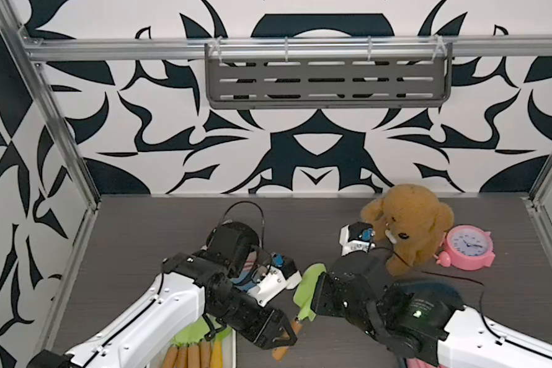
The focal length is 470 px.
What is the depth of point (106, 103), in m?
1.056
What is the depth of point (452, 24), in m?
0.929
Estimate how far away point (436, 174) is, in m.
1.232
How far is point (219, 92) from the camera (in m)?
0.960
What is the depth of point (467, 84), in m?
1.028
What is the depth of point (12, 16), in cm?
88.8
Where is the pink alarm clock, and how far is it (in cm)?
(464, 247), 110.1 cm
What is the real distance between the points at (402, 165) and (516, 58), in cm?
34.5
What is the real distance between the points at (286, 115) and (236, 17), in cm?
24.7
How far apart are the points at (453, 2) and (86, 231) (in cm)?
100.1
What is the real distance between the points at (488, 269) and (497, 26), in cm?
51.6
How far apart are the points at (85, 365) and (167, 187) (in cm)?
85.3
